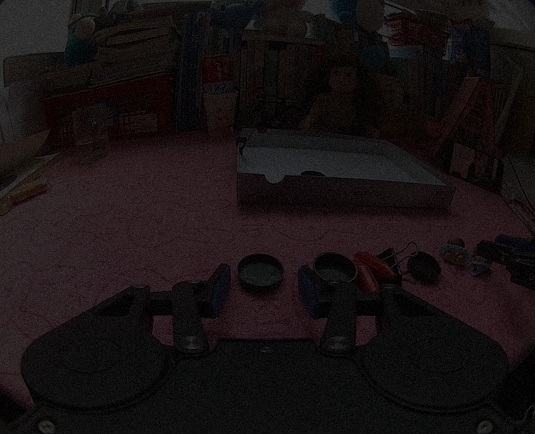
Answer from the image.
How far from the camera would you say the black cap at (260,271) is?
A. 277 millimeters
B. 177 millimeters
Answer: B.
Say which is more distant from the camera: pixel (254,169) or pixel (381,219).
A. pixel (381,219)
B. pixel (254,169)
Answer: B.
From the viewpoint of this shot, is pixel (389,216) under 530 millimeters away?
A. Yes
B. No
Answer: A.
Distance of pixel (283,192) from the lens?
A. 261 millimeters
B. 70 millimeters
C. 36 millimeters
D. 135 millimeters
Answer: A.
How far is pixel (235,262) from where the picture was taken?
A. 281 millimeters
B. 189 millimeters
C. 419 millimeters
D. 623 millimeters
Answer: B.
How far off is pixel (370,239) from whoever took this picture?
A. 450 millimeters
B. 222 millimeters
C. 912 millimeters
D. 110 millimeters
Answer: B.
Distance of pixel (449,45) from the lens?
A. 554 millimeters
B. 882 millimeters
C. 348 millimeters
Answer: A.
